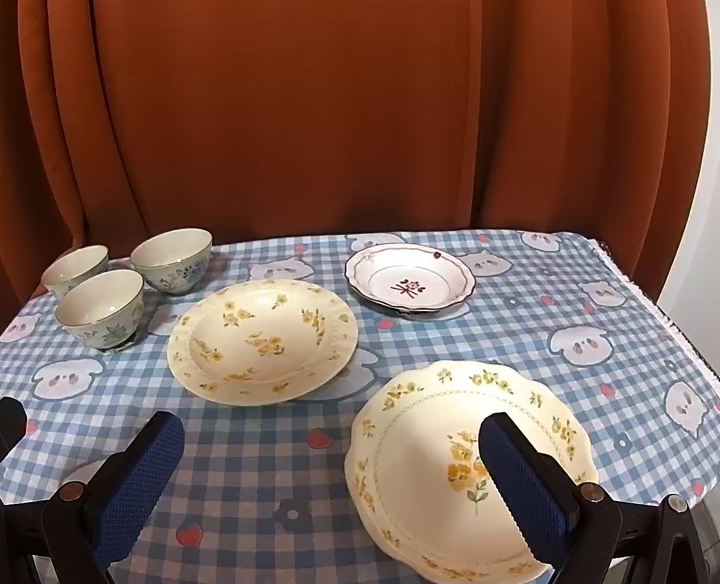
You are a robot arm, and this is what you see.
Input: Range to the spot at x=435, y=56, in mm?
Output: 464 millimetres.
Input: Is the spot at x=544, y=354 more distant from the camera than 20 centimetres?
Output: Yes.
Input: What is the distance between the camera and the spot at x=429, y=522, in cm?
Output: 22.4 centimetres.
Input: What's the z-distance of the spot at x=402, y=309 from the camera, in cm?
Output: 41.4 centimetres.
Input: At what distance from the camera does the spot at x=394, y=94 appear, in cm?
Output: 50.4 centimetres.
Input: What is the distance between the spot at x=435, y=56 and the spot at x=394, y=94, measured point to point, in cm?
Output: 9.6 centimetres.
